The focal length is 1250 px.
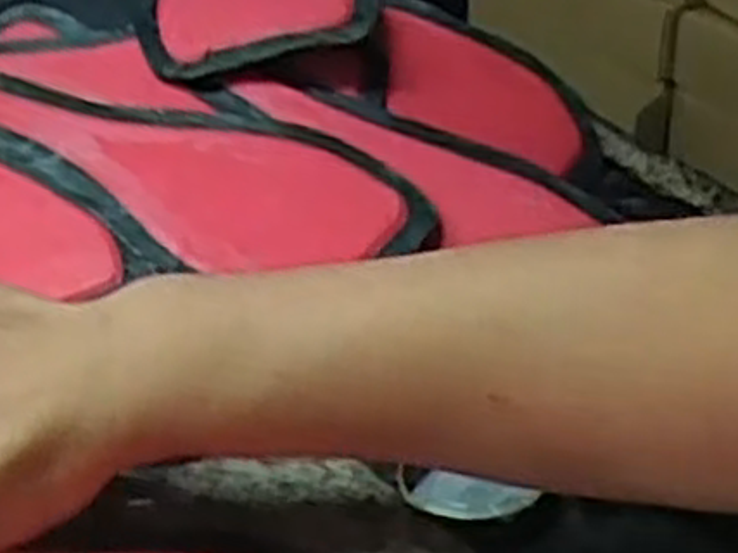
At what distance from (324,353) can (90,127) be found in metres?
0.272

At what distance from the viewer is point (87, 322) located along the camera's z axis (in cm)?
35.6

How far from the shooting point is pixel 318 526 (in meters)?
0.380

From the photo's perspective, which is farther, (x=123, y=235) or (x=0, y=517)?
(x=123, y=235)

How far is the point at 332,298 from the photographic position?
0.336 m

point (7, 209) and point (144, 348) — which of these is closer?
point (144, 348)

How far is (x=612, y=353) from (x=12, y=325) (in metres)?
0.177

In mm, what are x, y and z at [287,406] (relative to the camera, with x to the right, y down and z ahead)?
(-22, 35, 331)

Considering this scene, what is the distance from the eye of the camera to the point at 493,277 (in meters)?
0.329

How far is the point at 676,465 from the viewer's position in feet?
1.026

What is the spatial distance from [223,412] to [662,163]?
0.993 metres

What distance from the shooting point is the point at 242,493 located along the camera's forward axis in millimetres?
397

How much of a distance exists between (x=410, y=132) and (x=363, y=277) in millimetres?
248

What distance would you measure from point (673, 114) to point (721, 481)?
0.972 m

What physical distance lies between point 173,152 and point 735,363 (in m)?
0.316

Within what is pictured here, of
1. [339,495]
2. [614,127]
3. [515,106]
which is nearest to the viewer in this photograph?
[339,495]

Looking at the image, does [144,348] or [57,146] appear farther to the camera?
[57,146]

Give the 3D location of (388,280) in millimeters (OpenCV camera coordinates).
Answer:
(5, 1, 336)

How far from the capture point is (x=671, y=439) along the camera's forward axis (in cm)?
30.6

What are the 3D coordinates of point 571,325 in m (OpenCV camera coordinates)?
(0.050, 0.012, 0.312)

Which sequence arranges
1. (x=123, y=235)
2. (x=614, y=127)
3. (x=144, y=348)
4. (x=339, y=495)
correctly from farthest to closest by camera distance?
(x=614, y=127), (x=123, y=235), (x=339, y=495), (x=144, y=348)

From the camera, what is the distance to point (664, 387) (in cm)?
29.9

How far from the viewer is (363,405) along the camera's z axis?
326 mm
